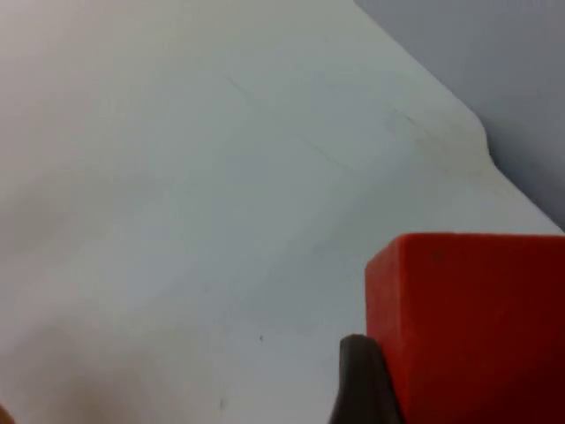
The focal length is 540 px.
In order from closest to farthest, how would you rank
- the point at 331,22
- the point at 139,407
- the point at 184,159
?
the point at 139,407
the point at 184,159
the point at 331,22

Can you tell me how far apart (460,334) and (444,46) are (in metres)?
0.49

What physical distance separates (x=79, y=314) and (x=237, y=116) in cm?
23.3

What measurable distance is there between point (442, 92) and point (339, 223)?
0.18 meters

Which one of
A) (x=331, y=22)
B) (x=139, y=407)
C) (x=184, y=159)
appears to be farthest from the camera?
(x=331, y=22)

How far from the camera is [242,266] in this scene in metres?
0.47

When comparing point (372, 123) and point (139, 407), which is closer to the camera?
point (139, 407)

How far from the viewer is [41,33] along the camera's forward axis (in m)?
0.55

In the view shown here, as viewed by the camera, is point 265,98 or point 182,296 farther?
point 265,98

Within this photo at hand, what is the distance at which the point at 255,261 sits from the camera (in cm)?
47.2

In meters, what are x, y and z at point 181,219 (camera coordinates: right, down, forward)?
(-0.090, -0.007, 0.483)

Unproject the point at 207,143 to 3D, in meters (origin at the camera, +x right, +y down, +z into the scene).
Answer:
(-0.070, -0.080, 0.512)

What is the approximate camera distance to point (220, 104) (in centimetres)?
52.9

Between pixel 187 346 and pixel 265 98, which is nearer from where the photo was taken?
pixel 187 346

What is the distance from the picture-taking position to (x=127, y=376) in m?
0.43

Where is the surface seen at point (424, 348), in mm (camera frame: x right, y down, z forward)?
(25, 21, 94)

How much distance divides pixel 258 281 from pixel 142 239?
0.11 m

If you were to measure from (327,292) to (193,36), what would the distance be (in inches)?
11.78

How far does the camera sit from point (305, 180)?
0.50 m

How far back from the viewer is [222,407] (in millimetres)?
427

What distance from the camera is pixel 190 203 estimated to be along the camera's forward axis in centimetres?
48.9

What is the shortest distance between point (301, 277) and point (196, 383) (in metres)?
0.12

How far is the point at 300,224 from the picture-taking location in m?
0.49
